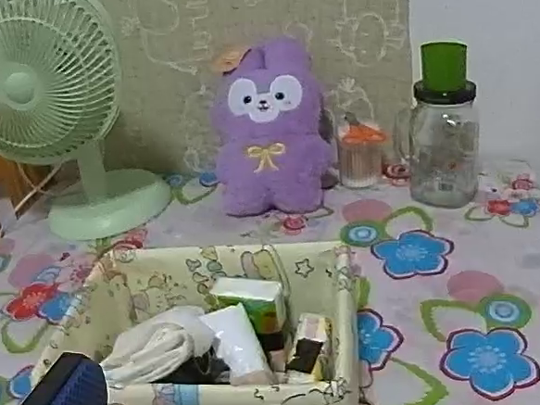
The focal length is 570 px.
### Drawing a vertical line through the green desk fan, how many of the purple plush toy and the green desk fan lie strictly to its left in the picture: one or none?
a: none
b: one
a

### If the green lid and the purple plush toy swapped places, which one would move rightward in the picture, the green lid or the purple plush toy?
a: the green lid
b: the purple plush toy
b

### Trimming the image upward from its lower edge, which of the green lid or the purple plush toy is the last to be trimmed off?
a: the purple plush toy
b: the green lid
b

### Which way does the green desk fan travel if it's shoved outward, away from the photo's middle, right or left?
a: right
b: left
b

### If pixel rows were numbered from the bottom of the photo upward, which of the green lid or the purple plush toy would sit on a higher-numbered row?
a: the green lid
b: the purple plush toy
a

